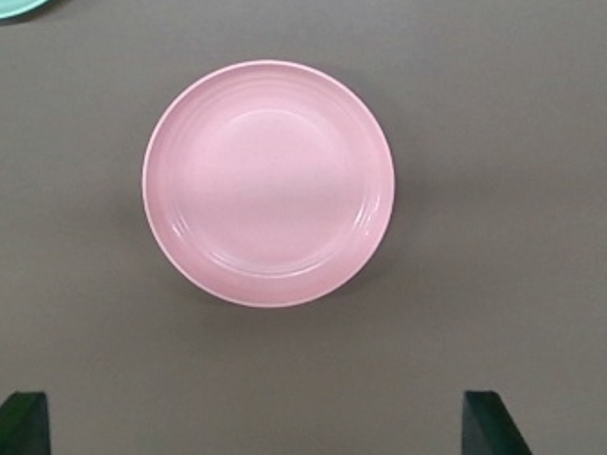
Would the pink plate at column 270, row 161 make it through a 10 centimetres-wide passage? True or false?
Answer: False
